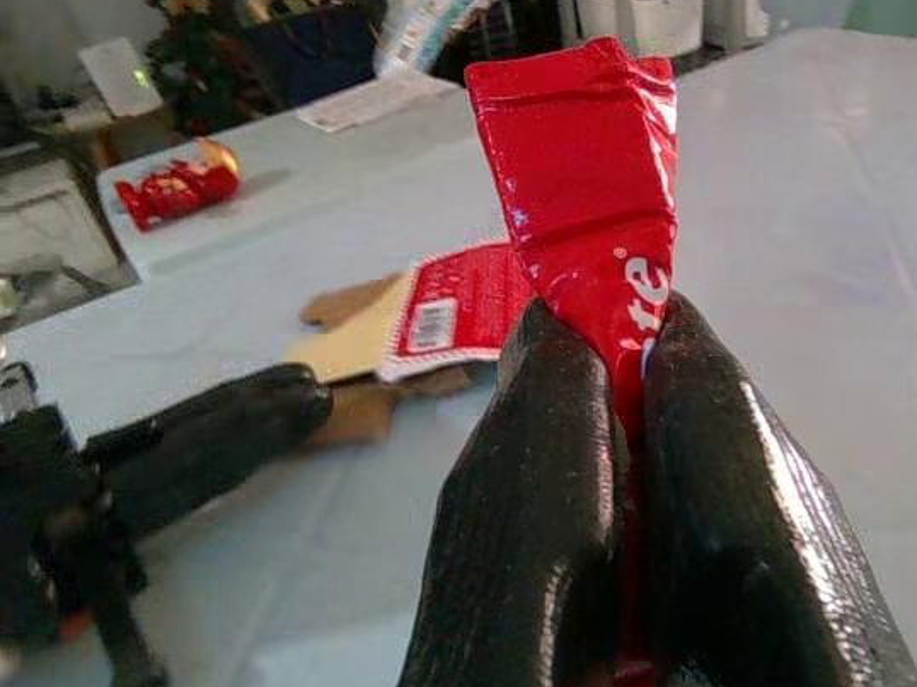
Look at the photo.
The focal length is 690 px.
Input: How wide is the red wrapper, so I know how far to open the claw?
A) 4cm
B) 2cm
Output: B) 2cm
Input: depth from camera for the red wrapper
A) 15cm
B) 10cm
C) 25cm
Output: B) 10cm
